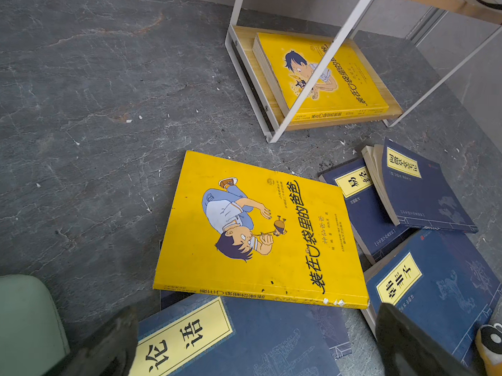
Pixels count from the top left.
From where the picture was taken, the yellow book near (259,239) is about 0.251m away.
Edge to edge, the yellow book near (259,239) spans 0.145m.
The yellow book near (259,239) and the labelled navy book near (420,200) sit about 0.278m from each other.
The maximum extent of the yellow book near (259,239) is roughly 0.209m.
